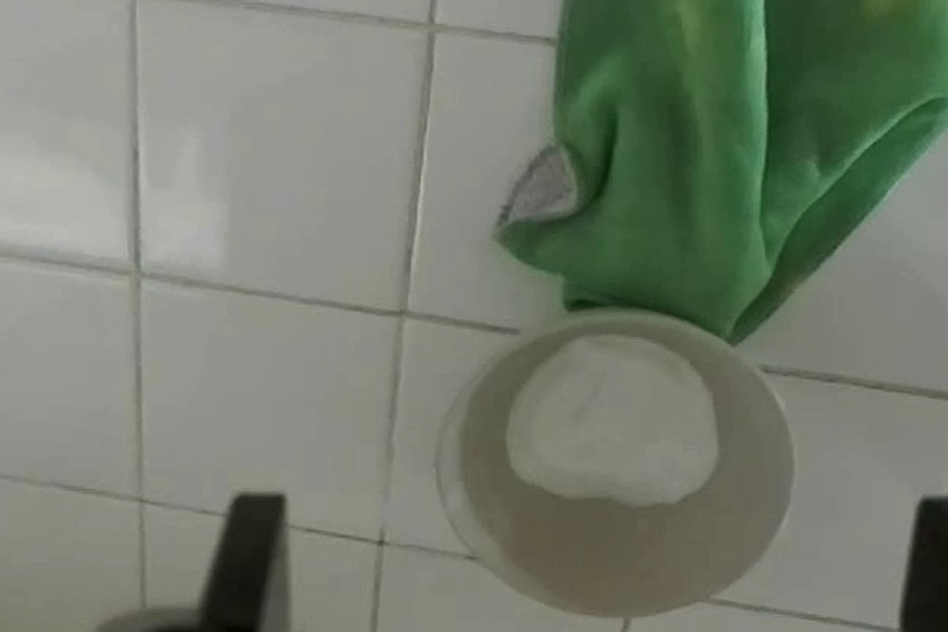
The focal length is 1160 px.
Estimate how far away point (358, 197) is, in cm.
45.2
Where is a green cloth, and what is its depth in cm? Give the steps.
Location: (764, 69)
Opposite edges: (557, 71), (903, 170)
Apparent span = √((903 - 557)² + (170 - 71)²) = 360 px
Real span ≈ 12.5 cm
Depth = focal length × real span / apparent span = 1160 × 12.5 / 360 = 40.3 cm
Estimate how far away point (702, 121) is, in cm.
38.6
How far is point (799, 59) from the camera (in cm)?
38.7
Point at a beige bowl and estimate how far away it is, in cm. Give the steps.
Location: (608, 558)
Opposite edges: (466, 389), (770, 541)
Apparent span = √((770 - 466)² + (541 - 389)²) = 340 px
Real span ≈ 12.5 cm
Depth = focal length × real span / apparent span = 1160 × 12.5 / 340 = 42.6 cm
